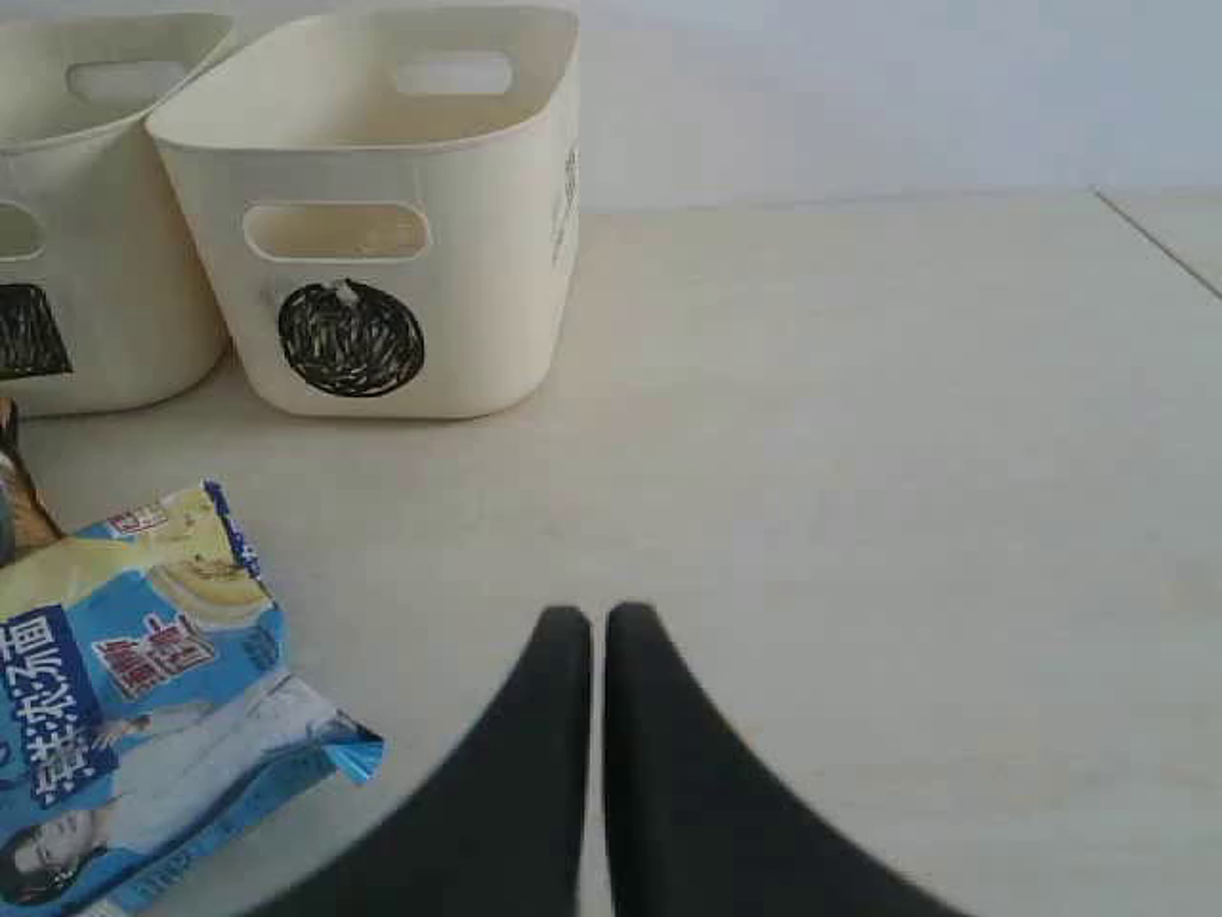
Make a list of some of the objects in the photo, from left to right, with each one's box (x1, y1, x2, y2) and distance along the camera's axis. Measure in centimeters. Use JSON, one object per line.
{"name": "blue snack bag", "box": [0, 483, 384, 917], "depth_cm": 29.0}
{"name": "cream plastic basket", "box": [0, 13, 233, 415], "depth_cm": 45.3}
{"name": "cream plastic basket", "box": [149, 8, 579, 418], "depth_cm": 44.5}

